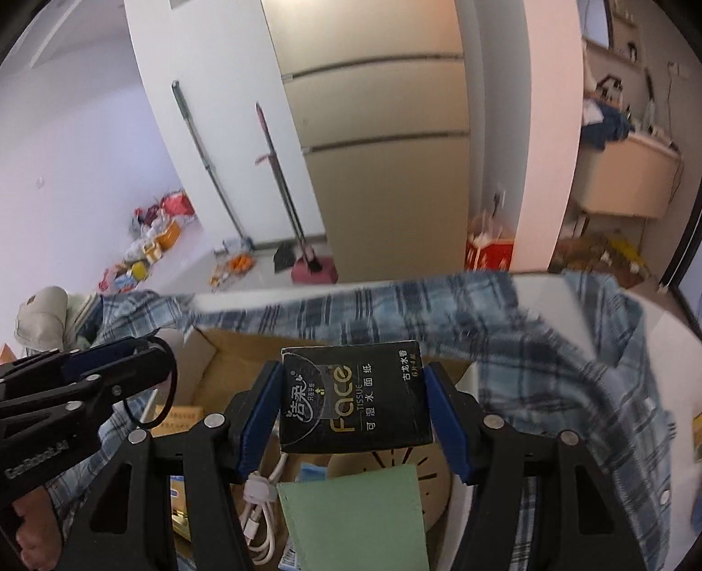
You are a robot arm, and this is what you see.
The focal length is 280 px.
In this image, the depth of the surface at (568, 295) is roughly 234 millimetres.
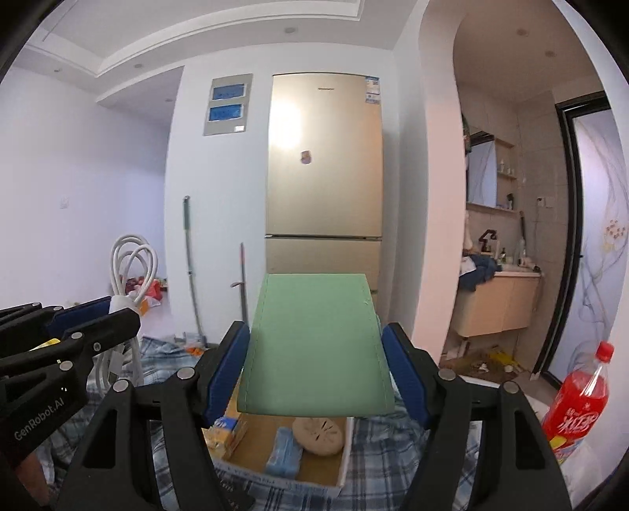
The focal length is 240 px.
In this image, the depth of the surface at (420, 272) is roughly 1177 millimetres.
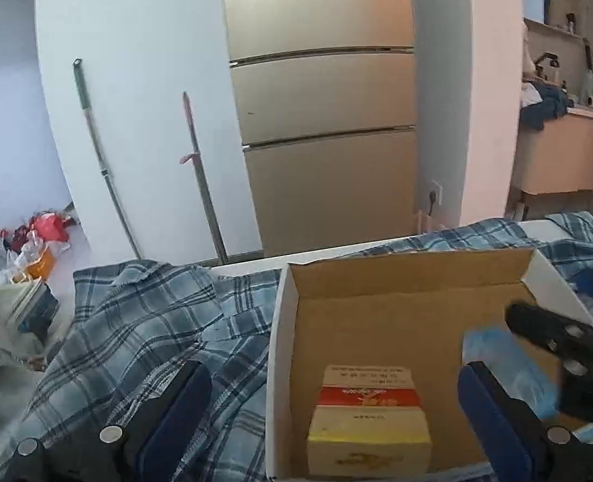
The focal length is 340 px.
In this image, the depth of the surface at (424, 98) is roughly 1309 millimetres.
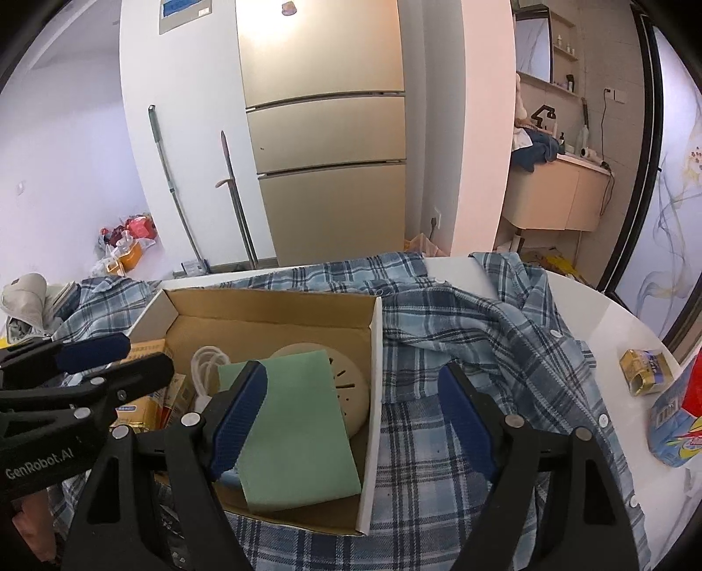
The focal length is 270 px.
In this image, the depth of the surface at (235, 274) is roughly 349 millimetres.
